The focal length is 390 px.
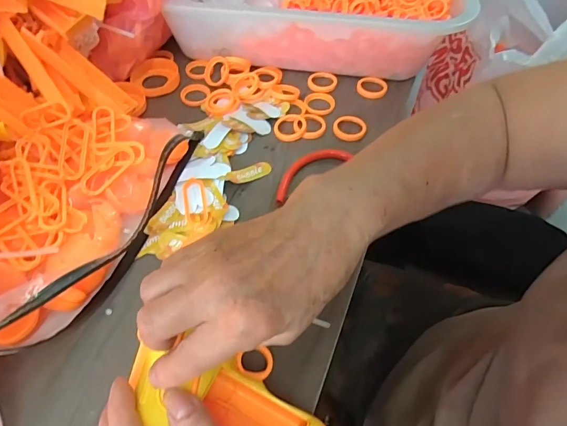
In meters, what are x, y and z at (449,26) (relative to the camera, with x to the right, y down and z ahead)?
(0.165, -0.186, 0.407)

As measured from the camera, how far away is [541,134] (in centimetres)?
26.1

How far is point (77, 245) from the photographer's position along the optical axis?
0.298m

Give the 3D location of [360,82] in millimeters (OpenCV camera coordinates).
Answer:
(91, -156, 478)

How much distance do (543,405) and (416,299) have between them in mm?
266

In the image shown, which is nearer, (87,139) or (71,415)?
(71,415)

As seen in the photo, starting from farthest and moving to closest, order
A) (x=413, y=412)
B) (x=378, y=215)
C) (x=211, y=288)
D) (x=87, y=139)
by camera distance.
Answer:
1. (x=87, y=139)
2. (x=413, y=412)
3. (x=378, y=215)
4. (x=211, y=288)

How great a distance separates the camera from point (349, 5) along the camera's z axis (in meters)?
0.452

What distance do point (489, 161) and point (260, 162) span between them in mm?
206

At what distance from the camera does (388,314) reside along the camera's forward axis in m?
0.445

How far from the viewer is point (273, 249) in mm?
197

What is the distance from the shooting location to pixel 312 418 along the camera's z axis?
241 millimetres

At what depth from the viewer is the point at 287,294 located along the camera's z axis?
0.612ft

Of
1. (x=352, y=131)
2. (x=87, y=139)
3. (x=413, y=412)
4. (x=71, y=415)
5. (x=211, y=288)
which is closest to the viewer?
(x=211, y=288)

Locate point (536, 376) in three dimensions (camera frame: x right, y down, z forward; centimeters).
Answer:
(12.1, 7.9, 19.9)

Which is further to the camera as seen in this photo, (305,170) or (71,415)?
(305,170)

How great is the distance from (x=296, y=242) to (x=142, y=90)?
1.146 ft

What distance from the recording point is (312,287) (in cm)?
19.4

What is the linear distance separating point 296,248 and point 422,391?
184mm

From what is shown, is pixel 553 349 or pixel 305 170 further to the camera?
pixel 305 170

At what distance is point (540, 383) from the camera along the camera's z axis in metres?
0.194

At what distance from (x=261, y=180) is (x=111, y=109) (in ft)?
0.517

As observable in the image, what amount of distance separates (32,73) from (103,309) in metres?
0.212
